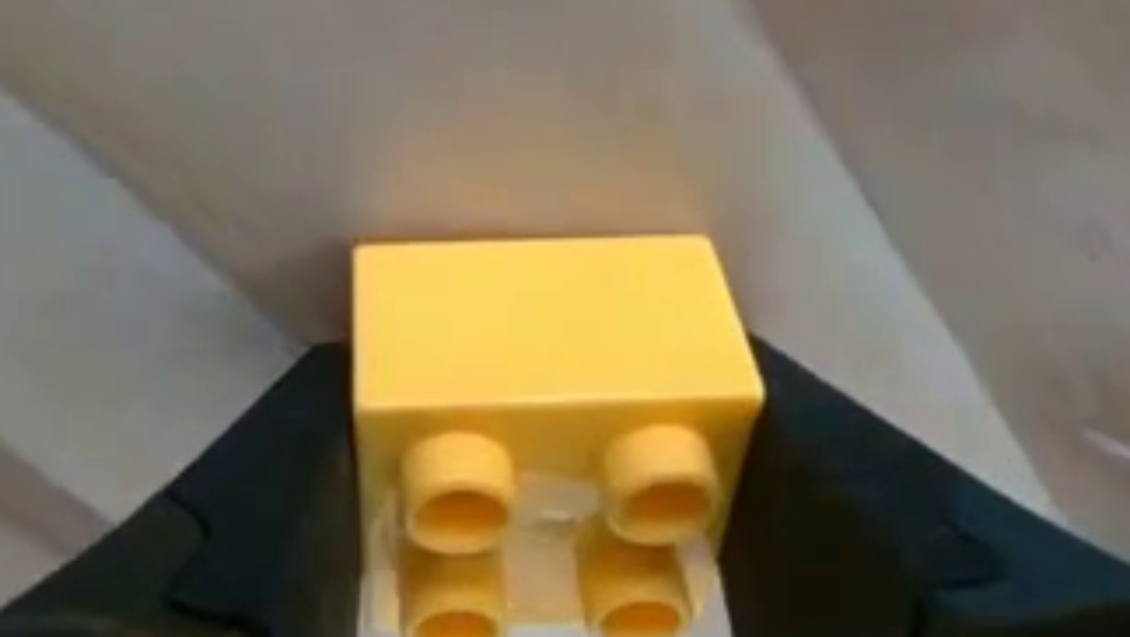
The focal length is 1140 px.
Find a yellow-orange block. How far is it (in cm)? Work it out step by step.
Pixel: (554, 355)
Edges: (359, 450), (747, 439)
Size in the image = √((747 - 359)² + (450 - 439)²) = 388 px
Physical size ≈ 3.0 cm
Distance = focal length × physical size / size in the image = 1140 × 3.0 / 388 = 8.8 cm
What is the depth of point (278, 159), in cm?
9.7
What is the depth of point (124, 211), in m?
0.101
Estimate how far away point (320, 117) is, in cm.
9.4
